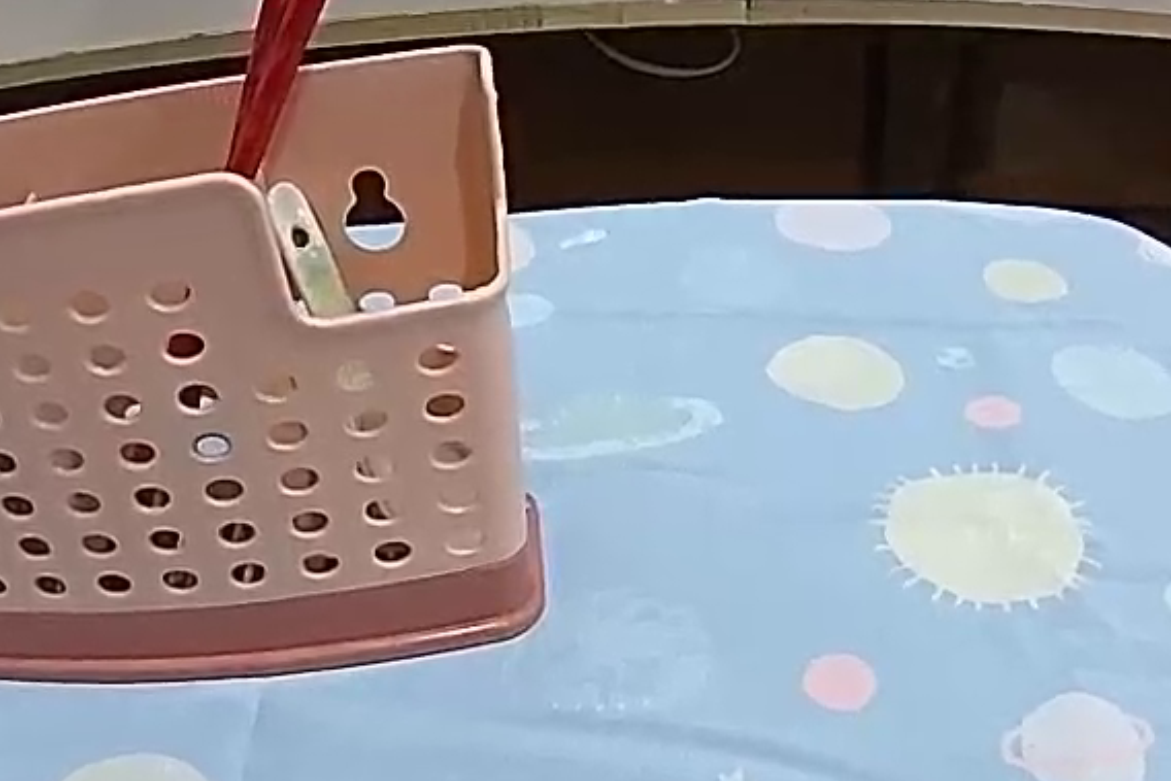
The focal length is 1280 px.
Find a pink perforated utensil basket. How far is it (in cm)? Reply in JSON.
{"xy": [172, 437], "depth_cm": 30.7}
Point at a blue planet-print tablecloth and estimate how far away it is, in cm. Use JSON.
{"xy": [603, 767], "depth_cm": 31.1}
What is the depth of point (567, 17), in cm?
66.9
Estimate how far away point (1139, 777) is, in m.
0.279
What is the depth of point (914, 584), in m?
0.344
